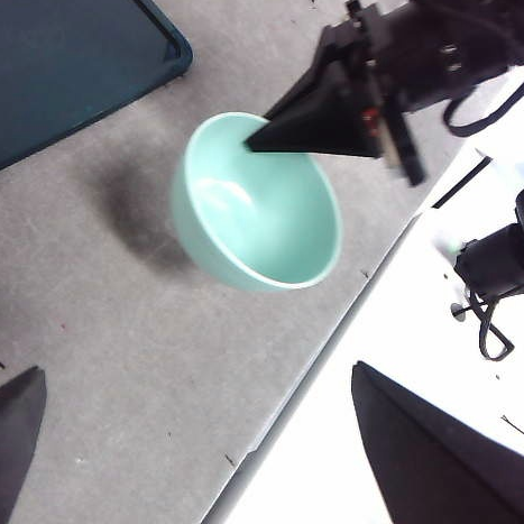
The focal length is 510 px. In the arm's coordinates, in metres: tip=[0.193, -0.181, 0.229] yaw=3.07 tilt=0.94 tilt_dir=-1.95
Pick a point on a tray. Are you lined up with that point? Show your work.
Tray: at (2, 64)
Where the gripper would land if lowered straight down: (63, 480)
Offset right in the image ≈ -0.084 m
Offset up in the image ≈ 0.282 m
Image right, in the arm's axes = (cos(yaw), sin(yaw)) = (cos(3.07), sin(3.07)) = (-0.997, 0.072)
Image up, in the arm's axes = (-sin(yaw), cos(yaw)) = (-0.072, -0.997)
Move = offset right × image right + offset up × image up = -0.084 × (-0.997, 0.072) + 0.282 × (-0.072, -0.997) = (0.063, -0.287) m
Goal = tip + move = (0.193, -0.181) + (0.063, -0.287) = (0.256, -0.468) m
Length of the move = √(0.063² + (-0.287)²) = 0.294 m
Lined up (within 0.02 m)? 0.294 ≥ 0.02, so no
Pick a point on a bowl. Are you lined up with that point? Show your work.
Bowl: at (259, 215)
Where the gripper would land if lowered straight down: (63, 480)
Offset right in the image ≈ 0.114 m
Offset up in the image ≈ 0.181 m
Image right, in the arm's axes = (cos(yaw), sin(yaw)) = (cos(3.07), sin(3.07)) = (-0.997, 0.072)
Image up, in the arm's axes = (-sin(yaw), cos(yaw)) = (-0.072, -0.997)
Move = offset right × image right + offset up × image up = 0.114 × (-0.997, 0.072) + 0.181 × (-0.072, -0.997) = (-0.127, -0.172) m
Goal = tip + move = (0.193, -0.181) + (-0.127, -0.172) = (0.066, -0.353) m
Length of the move = √((-0.127)² + (-0.172)²) = 0.214 m
Lined up (within 0.02 m)? 0.214 ≥ 0.02, so no
